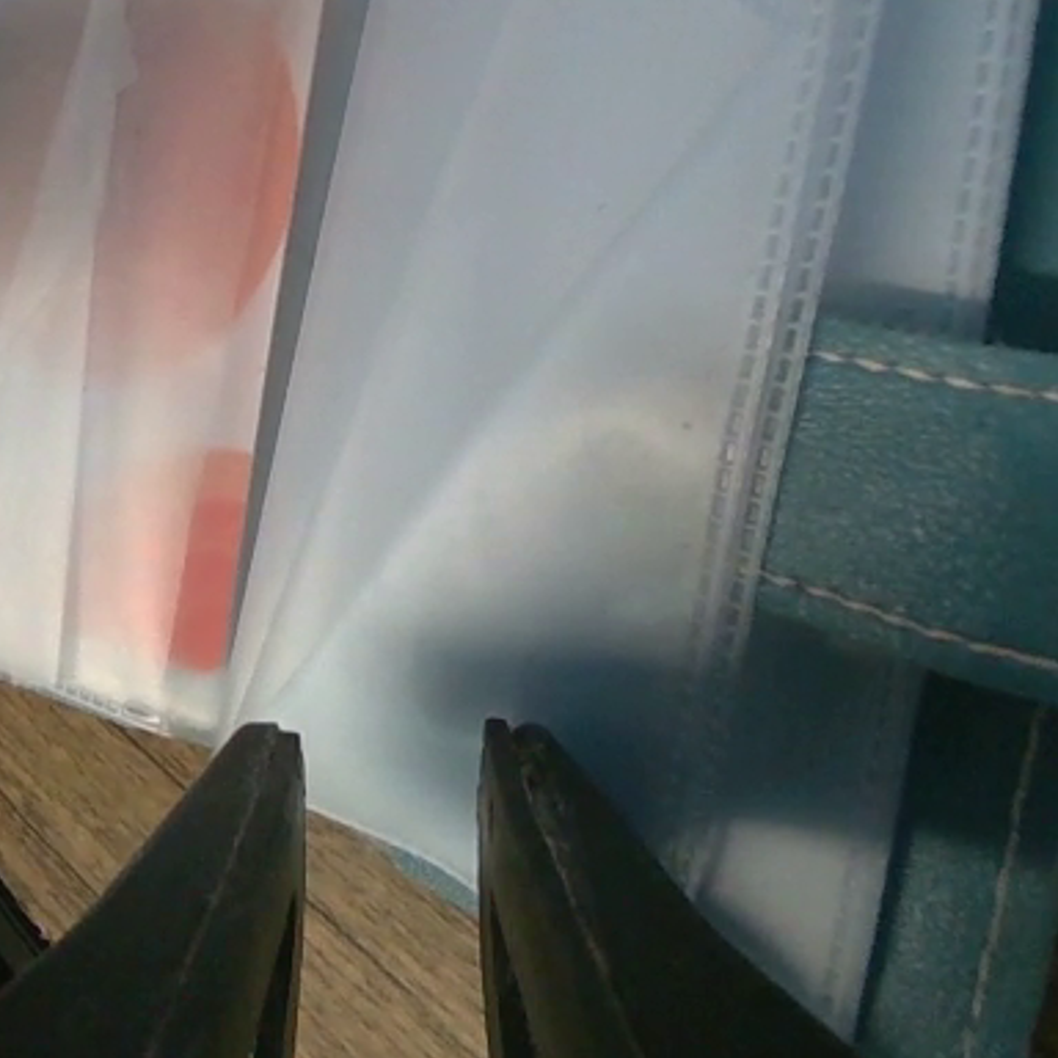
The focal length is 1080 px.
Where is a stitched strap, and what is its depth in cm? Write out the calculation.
Position in the image: (987, 516)
Endpoints: (981, 684), (1051, 355)
Apparent size = sqrt((1051 - 981)^2 + (684 - 355)^2) = 336 px
Physical size: about 2.1 cm
Distance from the camera = focal length * physical size / apparent size = 1080 * 2.1 / 336 = 6.8 cm
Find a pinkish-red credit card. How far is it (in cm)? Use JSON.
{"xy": [202, 199], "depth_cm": 12.5}
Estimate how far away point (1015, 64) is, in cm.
6.8
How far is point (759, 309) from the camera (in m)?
0.074
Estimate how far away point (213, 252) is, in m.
0.125
